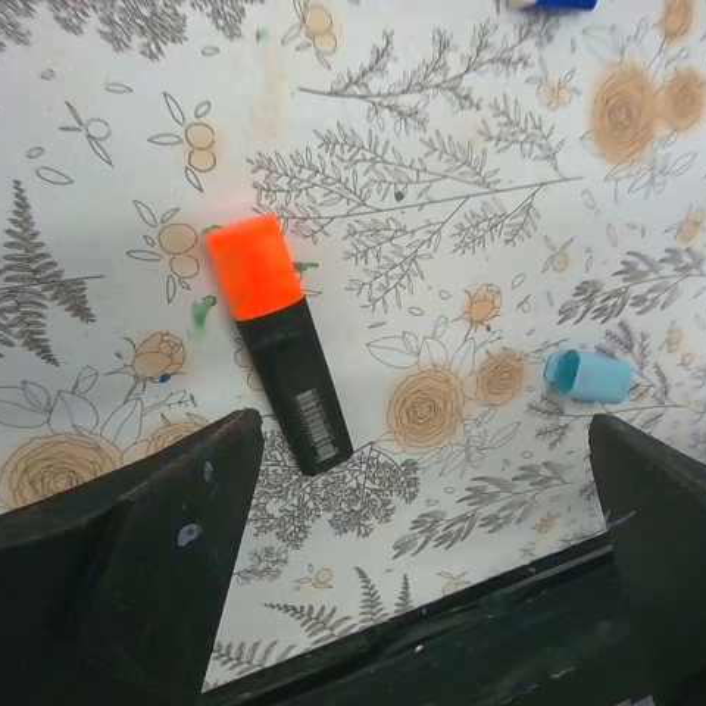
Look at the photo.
Held up as a printed transparency and seen from its reverse side, which side of the stubby black marker at [250, 253] would the light blue cap at [580, 375] be on, left or right?
Left

Which side edge of the image is the stubby black marker at [250, 253] not nearer to than the light blue cap at [580, 375], right or left?
Right

